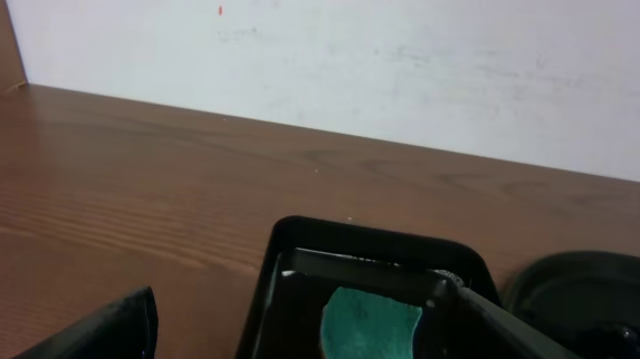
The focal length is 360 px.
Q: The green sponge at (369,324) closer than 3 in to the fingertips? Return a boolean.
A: false
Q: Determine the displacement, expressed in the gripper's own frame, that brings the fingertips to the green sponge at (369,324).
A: 1.8 in right, then 5.0 in down, then 4.3 in forward
